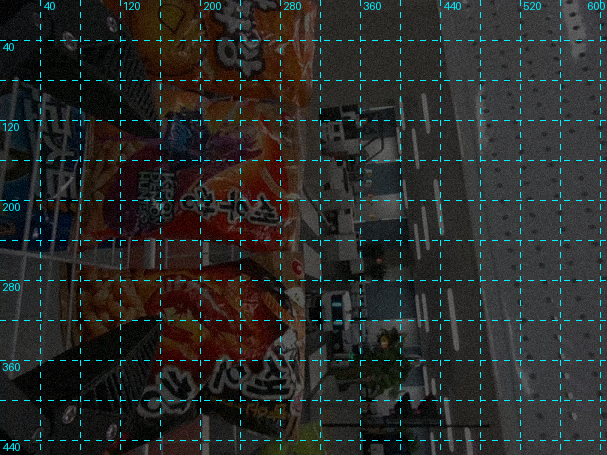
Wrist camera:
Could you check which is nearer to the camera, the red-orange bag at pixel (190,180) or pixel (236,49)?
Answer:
The red-orange bag at pixel (190,180), it seems.
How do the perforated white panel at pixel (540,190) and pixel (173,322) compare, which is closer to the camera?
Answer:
Pixel (173,322), I think.
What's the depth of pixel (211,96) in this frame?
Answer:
Around 391 mm.
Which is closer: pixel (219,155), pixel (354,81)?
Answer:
pixel (219,155)
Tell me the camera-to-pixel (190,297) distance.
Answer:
That's 312 mm.
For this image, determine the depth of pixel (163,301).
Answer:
Approximately 308 mm.
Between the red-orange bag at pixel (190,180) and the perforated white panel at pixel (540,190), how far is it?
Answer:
My estimate is 326 mm.
